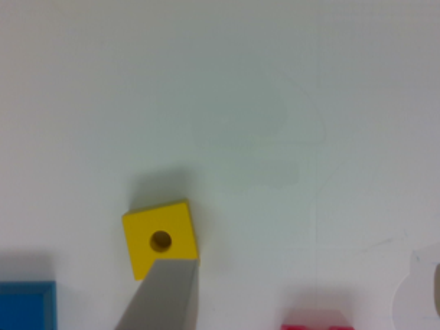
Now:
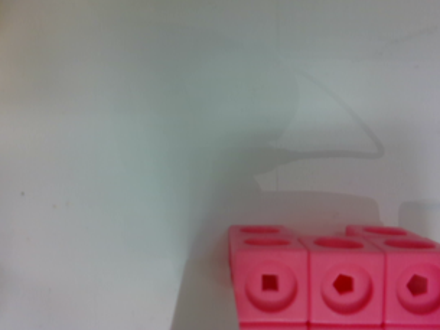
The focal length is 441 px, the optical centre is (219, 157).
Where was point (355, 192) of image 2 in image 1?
[344, 315]
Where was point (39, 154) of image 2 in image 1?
[212, 297]
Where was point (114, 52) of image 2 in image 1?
[242, 255]
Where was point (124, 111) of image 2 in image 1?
[246, 280]
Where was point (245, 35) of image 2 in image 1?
[297, 247]
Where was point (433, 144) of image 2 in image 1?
[380, 295]
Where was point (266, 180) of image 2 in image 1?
[305, 309]
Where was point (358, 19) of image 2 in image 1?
[347, 240]
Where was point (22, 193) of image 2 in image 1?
[205, 313]
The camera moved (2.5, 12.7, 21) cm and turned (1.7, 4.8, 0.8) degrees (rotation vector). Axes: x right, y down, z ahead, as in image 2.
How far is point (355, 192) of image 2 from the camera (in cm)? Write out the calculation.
In image 1: (344, 315)
Lens distortion: small
With the camera's turn undone = (344, 315) rotated by (-1.7, -4.8, -0.8) degrees = (308, 325)
Disparity in y = 325 - 192 = 133 px
Pixels from centre = 325 - 157 = 168 px
Depth = (focal length * move down - pixels from centre * move ahead) / disparity = (441 * 12.7 - 168 * 21) / 133 = (5600.7 - 3528) / 133 = 2072.7 / 133 = 15.6 cm
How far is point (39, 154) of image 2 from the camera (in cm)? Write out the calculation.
In image 1: (212, 297)
Lens distortion: small
With the camera's turn undone = (212, 297) rotated by (-1.7, -4.8, -0.8) degrees = (177, 313)
Disparity in y = 313 - 154 = 159 px
Pixels from centre = 313 - 157 = 156 px
Depth = (focal length * move down - pixels from centre * move ahead) / disparity = (441 * 12.7 - 156 * 21) / 159 = (5600.7 - 3276) / 159 = 2324.7 / 159 = 14.6 cm
